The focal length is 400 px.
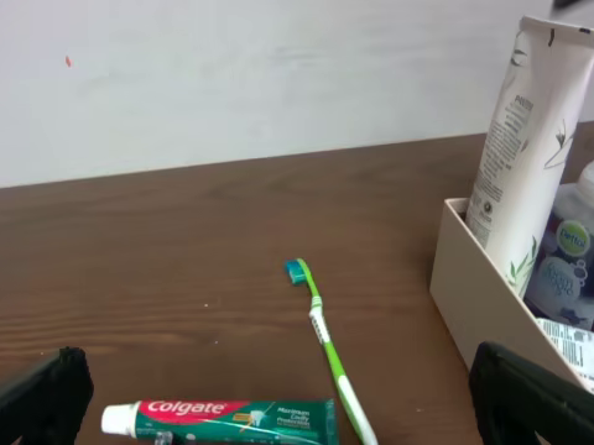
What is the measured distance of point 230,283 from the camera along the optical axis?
0.379 m

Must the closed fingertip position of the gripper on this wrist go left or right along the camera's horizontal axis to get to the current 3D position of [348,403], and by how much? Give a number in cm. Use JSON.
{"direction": "right", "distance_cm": 4.1}

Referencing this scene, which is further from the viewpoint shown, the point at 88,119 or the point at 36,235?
the point at 88,119

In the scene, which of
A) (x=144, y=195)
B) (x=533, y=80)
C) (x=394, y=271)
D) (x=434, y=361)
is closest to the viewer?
(x=533, y=80)

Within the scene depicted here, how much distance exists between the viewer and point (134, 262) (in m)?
0.411

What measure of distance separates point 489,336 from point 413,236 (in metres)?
0.184

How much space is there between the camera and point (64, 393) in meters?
0.082

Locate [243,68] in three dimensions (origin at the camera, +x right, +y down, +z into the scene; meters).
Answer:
(-0.075, -0.212, 0.549)

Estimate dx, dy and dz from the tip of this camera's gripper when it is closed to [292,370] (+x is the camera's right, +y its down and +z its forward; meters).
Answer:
(0.004, 0.075, 0.200)

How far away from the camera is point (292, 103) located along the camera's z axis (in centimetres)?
58.6

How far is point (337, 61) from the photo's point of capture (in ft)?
1.851

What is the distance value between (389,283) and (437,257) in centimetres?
5.7

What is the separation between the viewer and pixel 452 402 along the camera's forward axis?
27.0 centimetres

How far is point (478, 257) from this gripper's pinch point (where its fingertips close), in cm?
20.2

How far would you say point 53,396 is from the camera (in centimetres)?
7.8

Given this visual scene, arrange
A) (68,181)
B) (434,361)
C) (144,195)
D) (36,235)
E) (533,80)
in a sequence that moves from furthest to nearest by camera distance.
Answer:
(68,181) > (144,195) > (36,235) > (434,361) > (533,80)

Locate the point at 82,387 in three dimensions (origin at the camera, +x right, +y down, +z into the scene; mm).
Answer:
(-50, 38, 90)

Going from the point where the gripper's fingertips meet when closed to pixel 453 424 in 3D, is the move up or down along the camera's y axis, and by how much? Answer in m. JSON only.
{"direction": "down", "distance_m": 0.093}

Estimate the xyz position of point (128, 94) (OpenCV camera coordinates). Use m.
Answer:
(-0.235, -0.178, 0.543)

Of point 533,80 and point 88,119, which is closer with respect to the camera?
point 533,80

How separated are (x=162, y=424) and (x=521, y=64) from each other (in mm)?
304

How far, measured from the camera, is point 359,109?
60.7 centimetres

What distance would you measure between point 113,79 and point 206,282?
336 mm

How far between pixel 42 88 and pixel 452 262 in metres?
0.551

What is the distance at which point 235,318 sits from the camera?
1.115 feet

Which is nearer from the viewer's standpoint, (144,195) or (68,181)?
(144,195)

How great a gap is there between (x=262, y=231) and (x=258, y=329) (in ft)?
0.472
